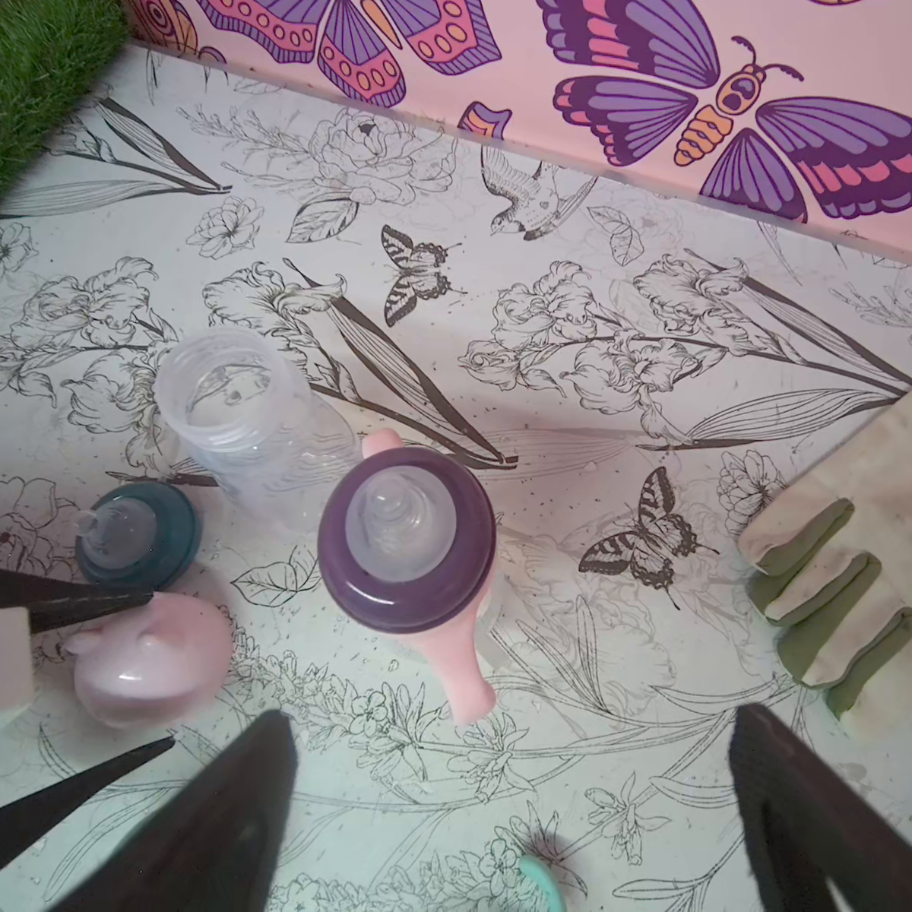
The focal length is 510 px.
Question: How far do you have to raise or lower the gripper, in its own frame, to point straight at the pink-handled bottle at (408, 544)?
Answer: Down: 0.8 inches.

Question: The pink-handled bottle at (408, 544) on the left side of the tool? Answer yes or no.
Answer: Yes.

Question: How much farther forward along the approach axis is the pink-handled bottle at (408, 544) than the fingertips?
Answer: Approximately 3.3 inches.

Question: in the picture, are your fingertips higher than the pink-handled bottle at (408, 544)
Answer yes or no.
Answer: No.

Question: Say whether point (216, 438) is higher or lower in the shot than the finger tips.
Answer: Higher.

